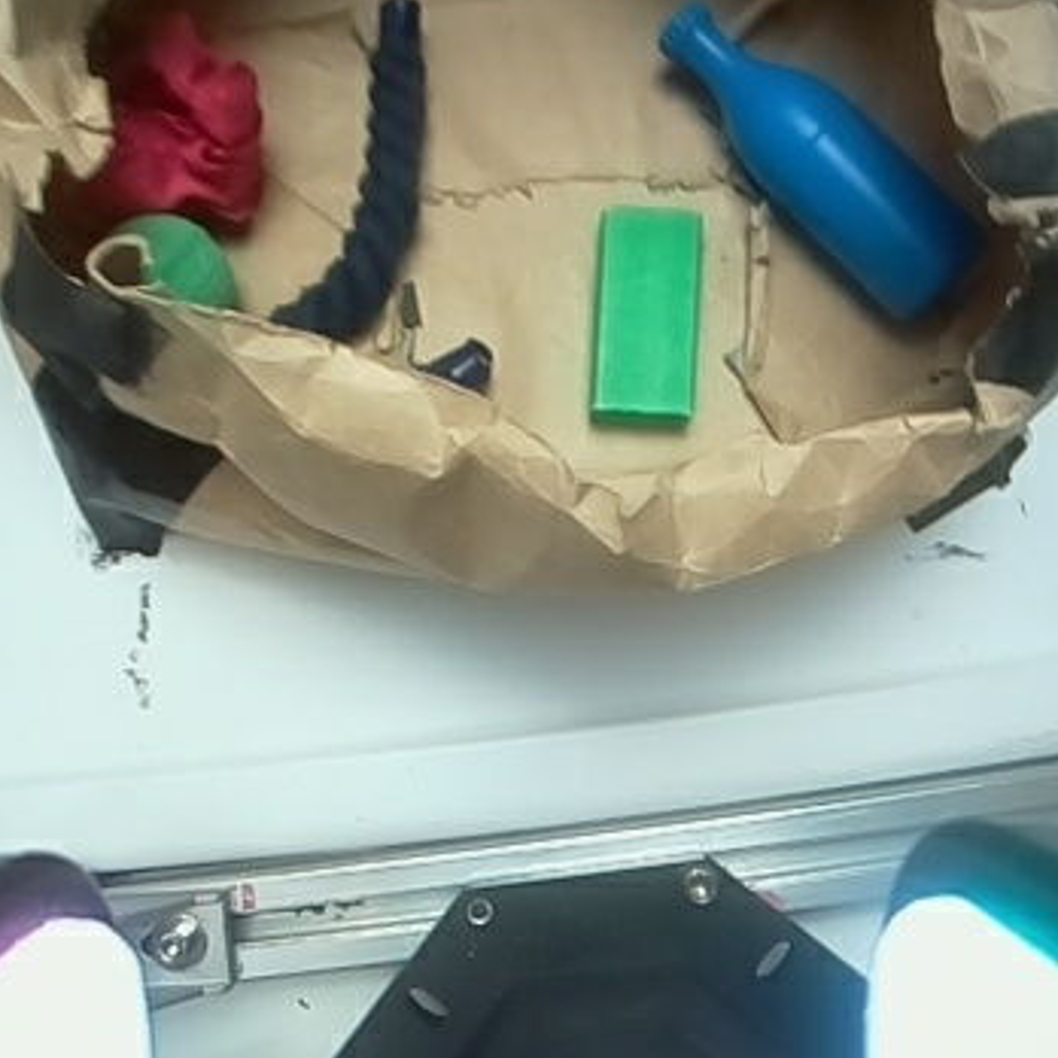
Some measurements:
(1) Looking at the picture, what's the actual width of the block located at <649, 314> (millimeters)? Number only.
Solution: 30
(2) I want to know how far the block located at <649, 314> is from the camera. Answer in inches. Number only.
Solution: 11.3
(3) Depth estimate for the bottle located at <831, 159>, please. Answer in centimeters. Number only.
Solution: 27.0
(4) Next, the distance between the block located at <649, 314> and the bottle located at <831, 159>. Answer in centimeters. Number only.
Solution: 6.4
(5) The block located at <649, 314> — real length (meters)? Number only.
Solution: 0.065
